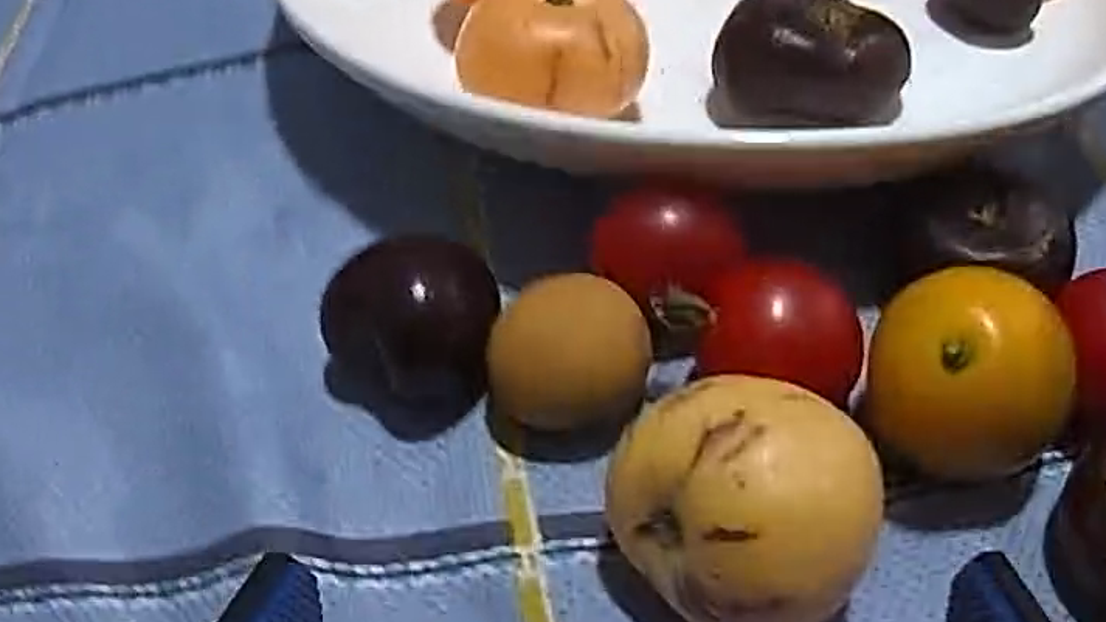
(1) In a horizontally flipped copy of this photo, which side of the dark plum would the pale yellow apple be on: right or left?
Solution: left
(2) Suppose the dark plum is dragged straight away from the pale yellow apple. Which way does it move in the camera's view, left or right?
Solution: left
